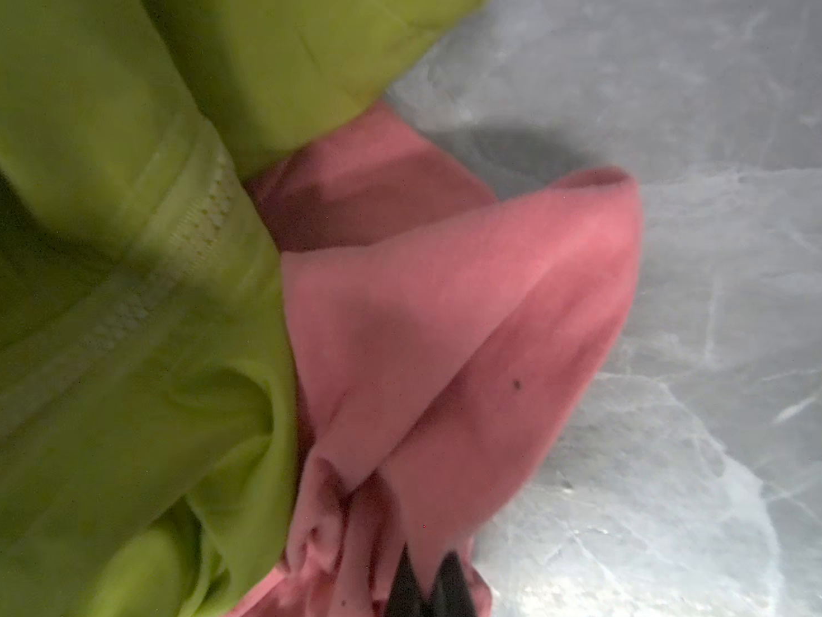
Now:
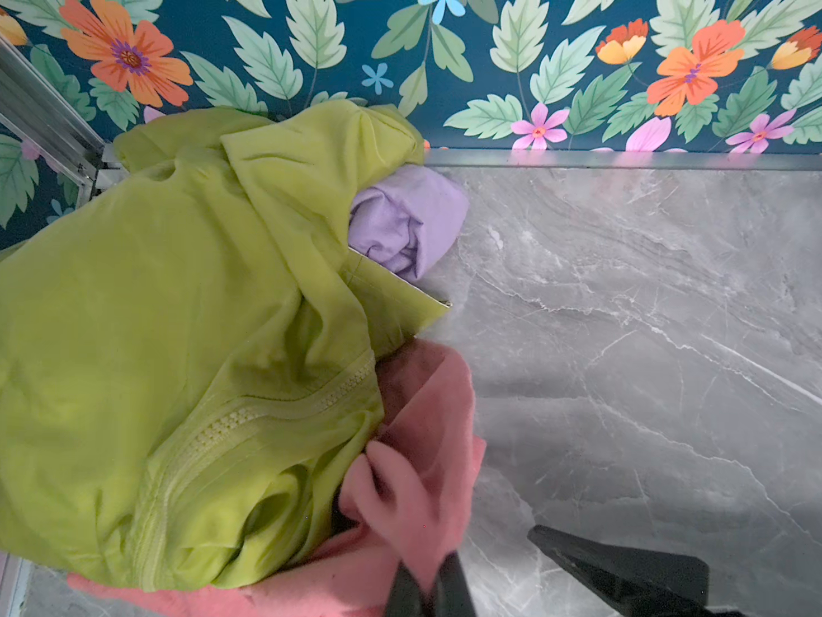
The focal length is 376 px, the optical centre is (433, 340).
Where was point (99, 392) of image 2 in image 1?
out of view
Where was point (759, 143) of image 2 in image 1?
out of view
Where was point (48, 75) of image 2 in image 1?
out of view
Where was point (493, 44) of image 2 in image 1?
out of view
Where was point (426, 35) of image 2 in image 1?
out of view
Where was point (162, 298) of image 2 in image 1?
out of view
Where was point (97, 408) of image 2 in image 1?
out of view
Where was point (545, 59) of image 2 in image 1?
out of view
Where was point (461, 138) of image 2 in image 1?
out of view
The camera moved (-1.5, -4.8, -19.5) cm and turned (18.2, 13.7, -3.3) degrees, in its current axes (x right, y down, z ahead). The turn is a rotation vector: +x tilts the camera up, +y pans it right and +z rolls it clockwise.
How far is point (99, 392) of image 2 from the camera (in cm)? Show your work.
Match in image 1: out of view, so can't triangulate
Depth ≈ 20.3 cm
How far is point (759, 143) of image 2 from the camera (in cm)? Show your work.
Match in image 1: out of view, so can't triangulate
Depth ≈ 42.0 cm
